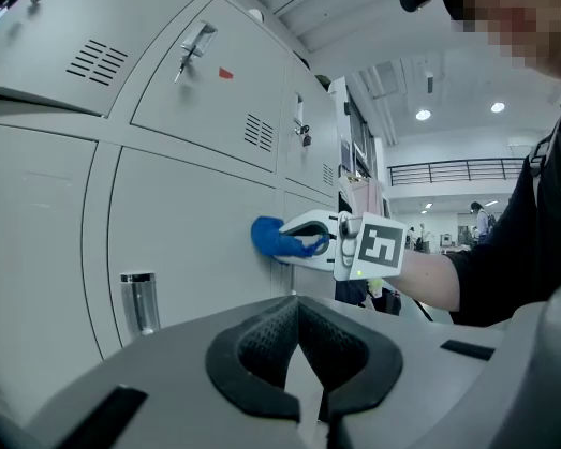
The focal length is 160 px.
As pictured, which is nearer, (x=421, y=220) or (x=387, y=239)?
(x=387, y=239)

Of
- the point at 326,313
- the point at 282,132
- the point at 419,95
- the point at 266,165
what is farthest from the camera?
the point at 419,95

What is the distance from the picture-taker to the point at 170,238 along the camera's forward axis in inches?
7.50

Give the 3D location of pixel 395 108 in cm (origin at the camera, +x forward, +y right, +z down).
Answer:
(351.1, 338.7, -351.9)

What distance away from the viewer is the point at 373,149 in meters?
4.39

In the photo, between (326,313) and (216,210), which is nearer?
(326,313)

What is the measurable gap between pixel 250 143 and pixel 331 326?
0.30 m

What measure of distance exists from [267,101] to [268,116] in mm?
38

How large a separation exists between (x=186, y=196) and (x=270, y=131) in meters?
0.22

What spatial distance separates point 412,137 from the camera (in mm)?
4075

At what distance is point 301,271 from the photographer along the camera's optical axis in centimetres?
39.6

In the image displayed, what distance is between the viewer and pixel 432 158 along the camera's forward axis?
3674 millimetres

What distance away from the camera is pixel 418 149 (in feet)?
12.94

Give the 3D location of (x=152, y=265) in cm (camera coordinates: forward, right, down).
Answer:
(17.4, -15.9, 5.1)

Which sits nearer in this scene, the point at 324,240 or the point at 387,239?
the point at 387,239

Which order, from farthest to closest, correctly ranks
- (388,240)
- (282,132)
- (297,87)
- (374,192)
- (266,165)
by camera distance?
(374,192), (297,87), (282,132), (266,165), (388,240)

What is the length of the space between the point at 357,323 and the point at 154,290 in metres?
0.23

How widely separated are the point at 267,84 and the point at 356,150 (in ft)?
10.79

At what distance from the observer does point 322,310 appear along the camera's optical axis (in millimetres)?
86

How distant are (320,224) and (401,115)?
19.773 ft

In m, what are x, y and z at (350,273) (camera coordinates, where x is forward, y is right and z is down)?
(0.194, 0.089, 0.065)

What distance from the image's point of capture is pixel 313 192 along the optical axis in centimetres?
43.4

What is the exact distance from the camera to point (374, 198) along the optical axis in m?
1.09
